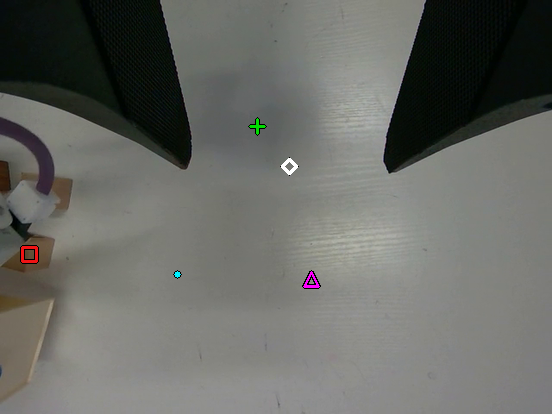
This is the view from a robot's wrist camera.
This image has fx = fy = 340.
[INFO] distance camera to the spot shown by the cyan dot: 0.324 metres.
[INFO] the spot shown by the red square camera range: 0.307 metres.
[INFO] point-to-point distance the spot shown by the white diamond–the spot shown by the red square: 0.253 metres.
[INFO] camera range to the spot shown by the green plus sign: 0.320 metres.
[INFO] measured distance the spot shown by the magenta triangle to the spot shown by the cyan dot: 0.129 metres.
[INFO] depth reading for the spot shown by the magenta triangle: 0.315 metres.
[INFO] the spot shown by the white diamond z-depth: 0.318 metres.
